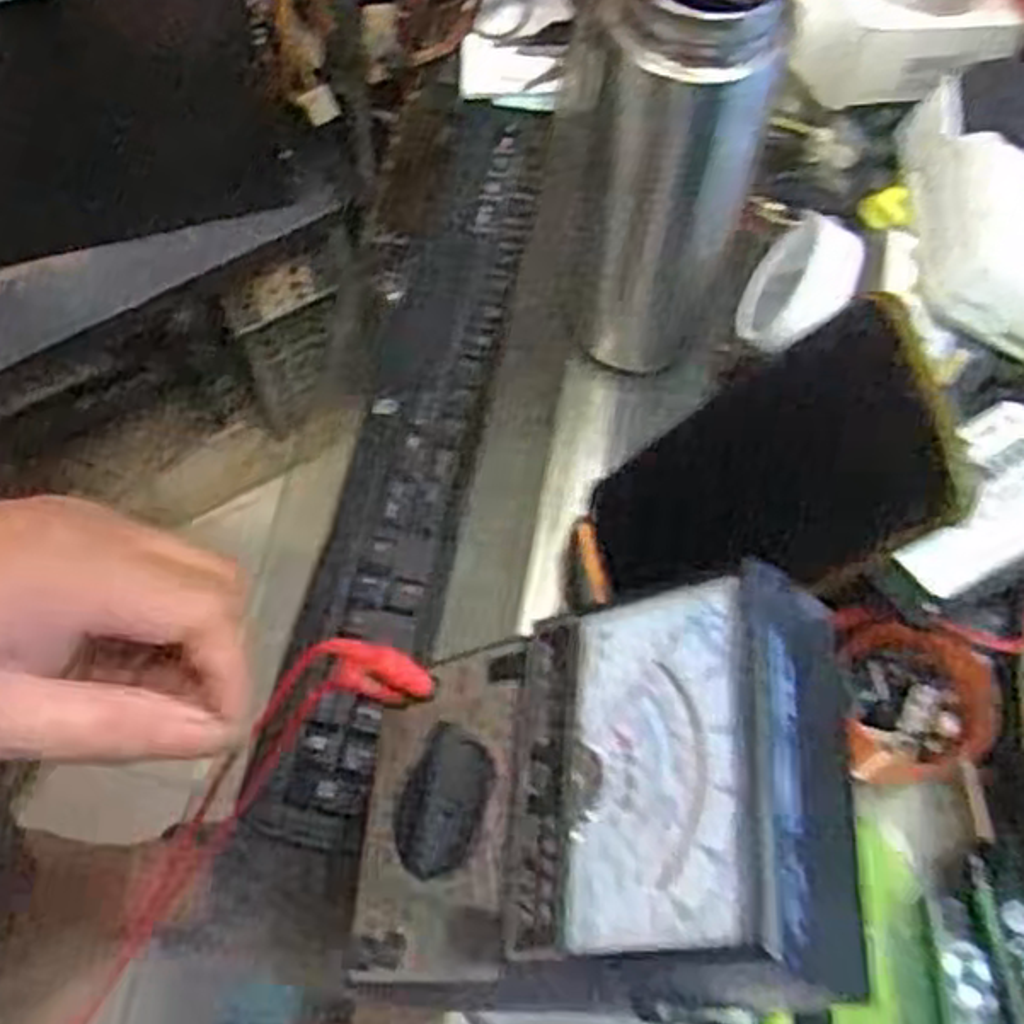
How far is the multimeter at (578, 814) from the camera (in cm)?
36.6
